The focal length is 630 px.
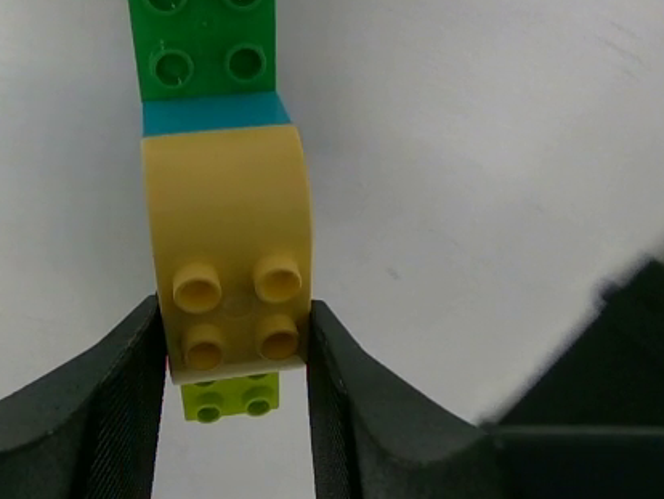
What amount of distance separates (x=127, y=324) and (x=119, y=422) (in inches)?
1.22

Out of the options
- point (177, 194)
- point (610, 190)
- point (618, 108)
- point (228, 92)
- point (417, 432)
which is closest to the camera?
point (417, 432)

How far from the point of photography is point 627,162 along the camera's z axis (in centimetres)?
26.4

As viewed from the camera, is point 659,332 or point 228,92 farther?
point 659,332

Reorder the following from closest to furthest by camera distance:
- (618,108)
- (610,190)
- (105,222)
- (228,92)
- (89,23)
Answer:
(228,92) < (89,23) < (105,222) < (618,108) < (610,190)

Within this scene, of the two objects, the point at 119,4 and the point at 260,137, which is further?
the point at 119,4

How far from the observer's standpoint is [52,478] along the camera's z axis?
64mm

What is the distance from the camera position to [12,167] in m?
0.171

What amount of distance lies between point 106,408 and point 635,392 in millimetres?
252

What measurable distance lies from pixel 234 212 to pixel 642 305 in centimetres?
22.9

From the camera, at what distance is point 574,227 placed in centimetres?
27.2

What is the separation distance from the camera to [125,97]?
6.83 inches

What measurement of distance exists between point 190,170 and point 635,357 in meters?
0.237

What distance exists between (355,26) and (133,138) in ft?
0.245

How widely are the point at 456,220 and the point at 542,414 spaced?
11.9cm

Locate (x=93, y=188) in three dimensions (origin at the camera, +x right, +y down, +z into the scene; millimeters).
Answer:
(-72, -19, 184)

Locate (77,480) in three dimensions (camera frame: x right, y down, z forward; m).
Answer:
(-0.031, 0.028, 0.073)

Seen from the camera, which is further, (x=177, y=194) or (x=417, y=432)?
(x=177, y=194)

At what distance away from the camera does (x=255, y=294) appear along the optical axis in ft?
0.427

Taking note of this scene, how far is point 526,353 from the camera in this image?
1.002 ft

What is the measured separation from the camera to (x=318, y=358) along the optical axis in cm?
11.8

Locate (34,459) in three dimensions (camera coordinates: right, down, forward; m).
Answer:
(-0.029, 0.021, 0.059)

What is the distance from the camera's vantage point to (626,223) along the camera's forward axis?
283mm
